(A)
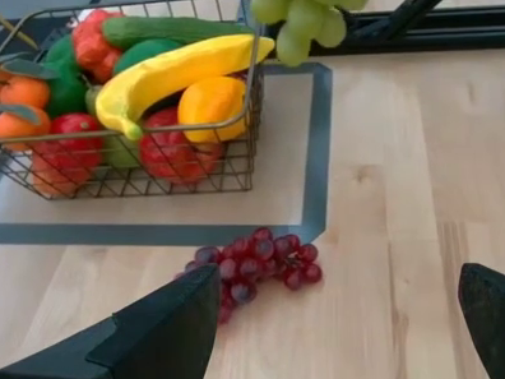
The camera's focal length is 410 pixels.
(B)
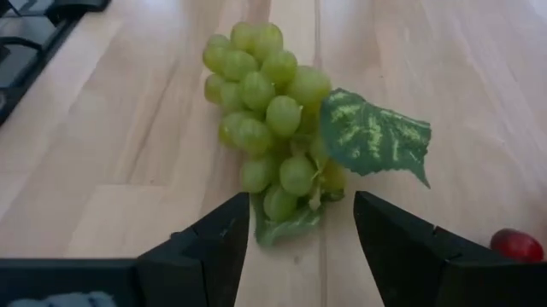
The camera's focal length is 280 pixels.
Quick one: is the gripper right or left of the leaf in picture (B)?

left

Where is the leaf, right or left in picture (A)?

left

